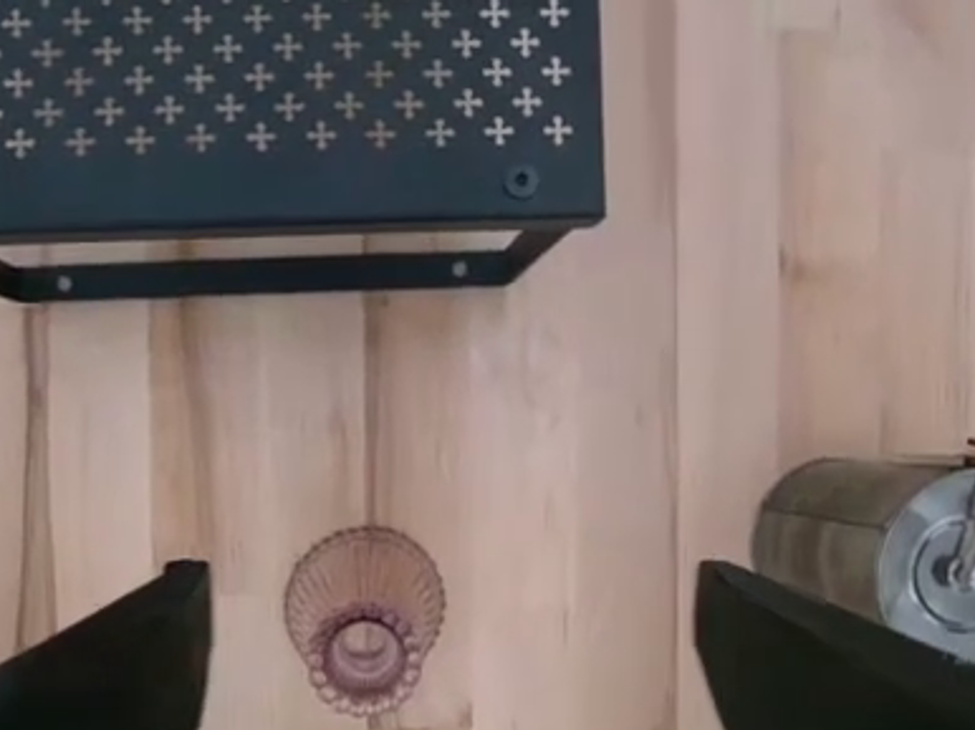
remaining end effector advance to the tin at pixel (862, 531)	17.0 cm
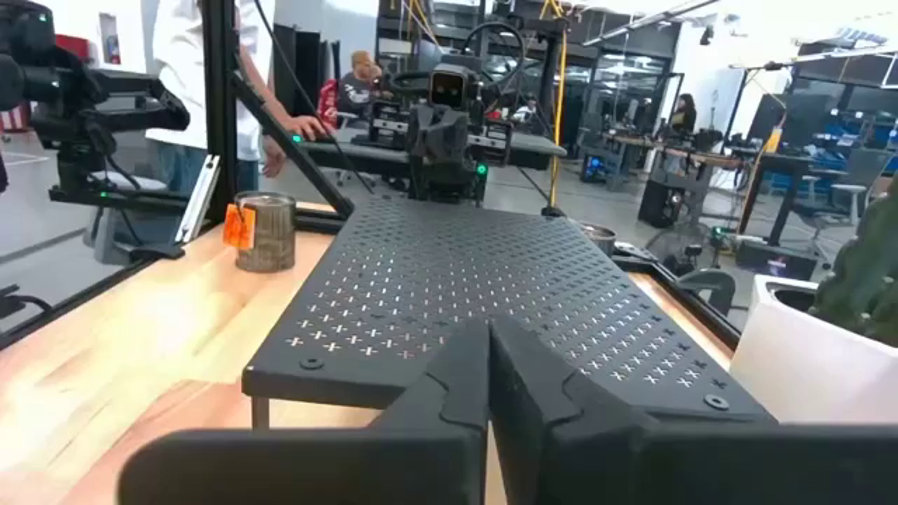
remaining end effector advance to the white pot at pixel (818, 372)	15.0 cm
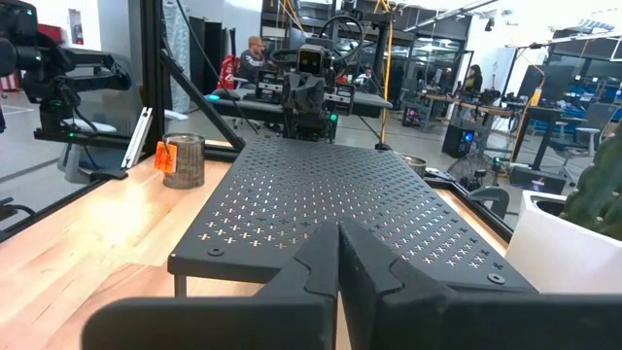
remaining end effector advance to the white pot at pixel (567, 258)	14.9 cm
